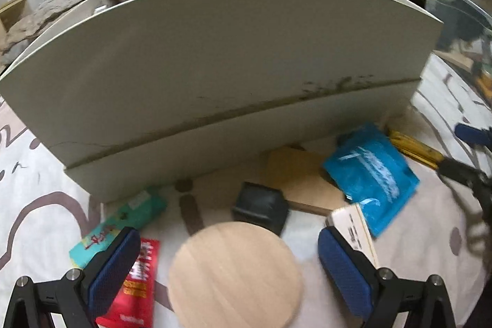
Input: Does the small white box at column 354, row 232 appear somewhere other than left of the photo's centre?
Output: yes
Input: Counting items across the picture from one side, which side, left or right, should you count from for the round wooden disc to be counted before the blue packet at column 372, row 173?
Output: left
Input: Which half, bottom or top, does the small white box at column 354, row 232 occupy after the frame is given a three-quarter turn clockwise?
Output: top
Input: To push the teal packet at column 119, row 221 aside, should the gripper travel along the left or right part of the frame?
Output: left
Input: With a depth crop keeping only points closer than some threshold, which of the wooden cut-out or the round wooden disc could be kept while the other is removed?
Output: the round wooden disc
Input: Would it be false to say the black pouch is to the left of the blue packet at column 372, row 173 from the camera's view?
Output: no
